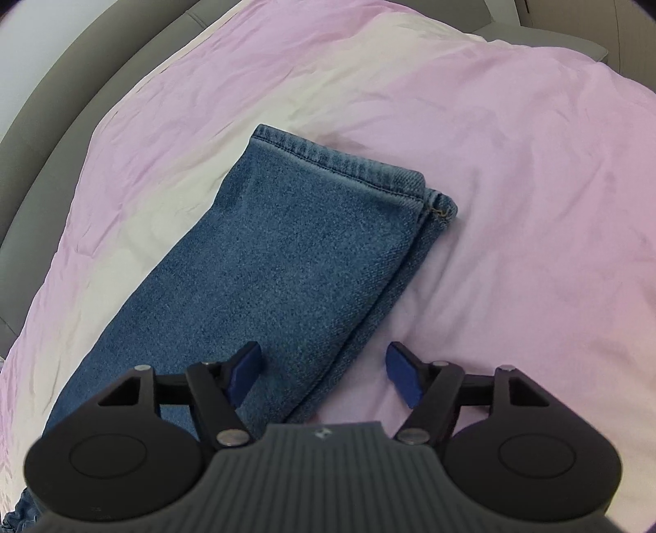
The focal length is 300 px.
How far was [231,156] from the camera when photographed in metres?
0.320

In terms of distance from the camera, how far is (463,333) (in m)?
0.131

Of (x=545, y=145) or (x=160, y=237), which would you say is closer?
(x=545, y=145)

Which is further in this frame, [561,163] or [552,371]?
[561,163]

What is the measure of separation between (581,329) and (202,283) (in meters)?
0.248

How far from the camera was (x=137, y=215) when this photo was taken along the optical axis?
0.373 metres

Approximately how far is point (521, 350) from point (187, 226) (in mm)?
307

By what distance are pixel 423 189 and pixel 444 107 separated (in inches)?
3.70

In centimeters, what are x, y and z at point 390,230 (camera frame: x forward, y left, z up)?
(15.2, -3.3, 2.4)

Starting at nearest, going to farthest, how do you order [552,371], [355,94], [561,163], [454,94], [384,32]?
[552,371] → [561,163] → [454,94] → [355,94] → [384,32]

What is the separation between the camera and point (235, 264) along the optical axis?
0.693 feet

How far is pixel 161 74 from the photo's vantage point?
50.1 cm

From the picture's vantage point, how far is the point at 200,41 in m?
0.496

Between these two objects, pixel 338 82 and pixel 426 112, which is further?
pixel 338 82

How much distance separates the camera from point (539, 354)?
0.112 meters

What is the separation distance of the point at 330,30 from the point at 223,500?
53.6 centimetres

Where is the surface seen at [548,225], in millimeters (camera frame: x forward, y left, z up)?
(137, -128, 29)

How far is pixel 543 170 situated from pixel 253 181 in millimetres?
214

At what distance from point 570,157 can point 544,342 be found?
0.126 metres

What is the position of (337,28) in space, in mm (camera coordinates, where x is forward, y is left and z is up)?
(360, -20, 394)

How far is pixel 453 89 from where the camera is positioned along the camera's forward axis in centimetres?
19.1

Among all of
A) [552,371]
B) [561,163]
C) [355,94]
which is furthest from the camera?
[355,94]

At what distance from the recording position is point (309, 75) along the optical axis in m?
0.338
